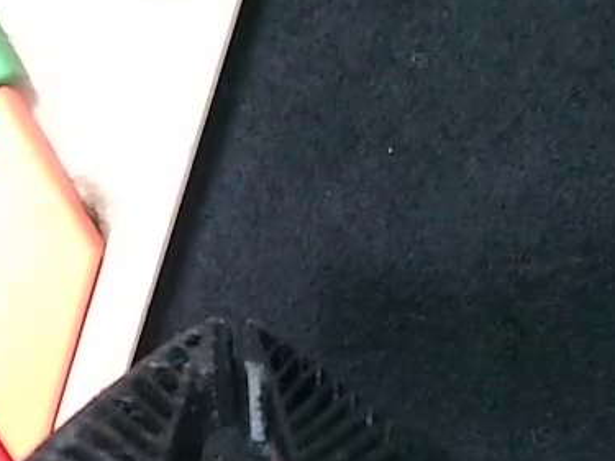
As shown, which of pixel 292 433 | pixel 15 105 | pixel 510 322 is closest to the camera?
pixel 292 433

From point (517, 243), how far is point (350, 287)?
0.120 ft

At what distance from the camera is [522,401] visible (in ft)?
0.532

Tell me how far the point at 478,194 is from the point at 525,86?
0.94 inches

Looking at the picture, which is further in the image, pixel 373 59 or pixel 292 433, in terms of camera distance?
pixel 373 59

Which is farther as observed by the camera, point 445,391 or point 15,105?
point 445,391

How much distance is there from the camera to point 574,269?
0.160 m

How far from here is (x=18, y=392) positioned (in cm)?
14.3

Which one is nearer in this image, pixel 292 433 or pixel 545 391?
pixel 292 433

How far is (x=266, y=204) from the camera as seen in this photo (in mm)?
152

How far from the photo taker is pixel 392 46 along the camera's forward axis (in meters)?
0.151

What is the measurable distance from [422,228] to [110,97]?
6.8cm

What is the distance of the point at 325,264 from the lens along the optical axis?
15.5cm

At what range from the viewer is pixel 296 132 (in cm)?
15.1

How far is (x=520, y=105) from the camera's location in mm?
155

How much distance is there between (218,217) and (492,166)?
5.8 centimetres

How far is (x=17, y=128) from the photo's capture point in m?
0.137

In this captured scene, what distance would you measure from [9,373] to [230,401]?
47mm

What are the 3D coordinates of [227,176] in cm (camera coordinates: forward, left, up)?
(15.1, 1.6, 1.1)

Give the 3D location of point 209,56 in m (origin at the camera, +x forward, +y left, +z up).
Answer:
(0.143, 0.019, 0.033)

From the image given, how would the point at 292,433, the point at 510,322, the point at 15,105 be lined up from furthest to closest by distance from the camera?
the point at 510,322 → the point at 15,105 → the point at 292,433

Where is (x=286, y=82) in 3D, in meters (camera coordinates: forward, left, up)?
(0.150, 0.004, 0.030)

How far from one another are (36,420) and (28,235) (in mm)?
37
